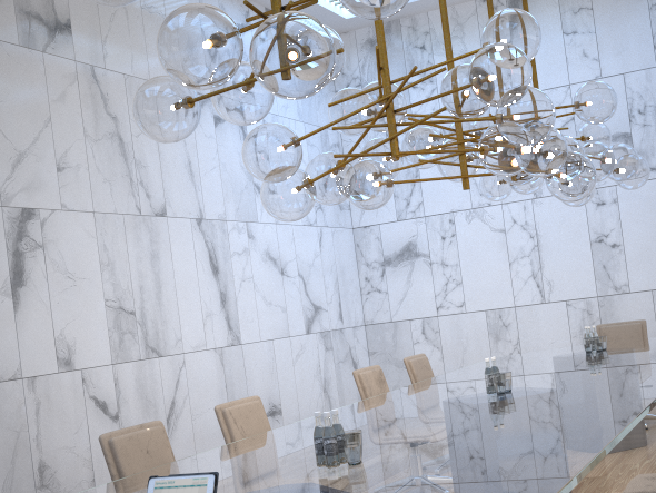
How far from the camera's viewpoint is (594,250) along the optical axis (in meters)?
11.3

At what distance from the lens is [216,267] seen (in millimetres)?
9711

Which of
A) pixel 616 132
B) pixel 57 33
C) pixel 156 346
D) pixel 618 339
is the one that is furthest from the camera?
pixel 616 132

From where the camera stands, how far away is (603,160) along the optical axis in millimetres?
6649

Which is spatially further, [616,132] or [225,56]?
[616,132]

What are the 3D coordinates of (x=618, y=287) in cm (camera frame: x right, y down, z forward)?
(336, 47, 1118)

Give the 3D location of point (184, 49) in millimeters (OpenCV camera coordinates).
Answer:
(-456, -627, 3219)

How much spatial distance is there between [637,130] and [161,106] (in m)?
8.20

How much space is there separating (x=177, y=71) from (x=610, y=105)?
381 centimetres

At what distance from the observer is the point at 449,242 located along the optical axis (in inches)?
476

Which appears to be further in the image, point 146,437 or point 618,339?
point 618,339

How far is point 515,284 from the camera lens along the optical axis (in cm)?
1172

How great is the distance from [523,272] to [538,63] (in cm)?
247

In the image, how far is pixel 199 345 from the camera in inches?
365

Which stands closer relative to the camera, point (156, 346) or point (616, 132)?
point (156, 346)

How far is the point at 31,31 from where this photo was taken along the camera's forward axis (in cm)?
789

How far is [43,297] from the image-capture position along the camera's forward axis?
24.8ft

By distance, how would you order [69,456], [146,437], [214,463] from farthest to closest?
1. [69,456]
2. [146,437]
3. [214,463]

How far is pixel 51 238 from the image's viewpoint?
7.73 meters

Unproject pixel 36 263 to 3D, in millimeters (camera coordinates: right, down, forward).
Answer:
(-2172, 129, 7536)

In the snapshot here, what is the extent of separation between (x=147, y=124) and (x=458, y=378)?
3.80 meters

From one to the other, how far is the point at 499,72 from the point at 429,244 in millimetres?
8015

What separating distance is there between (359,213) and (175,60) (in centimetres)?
945
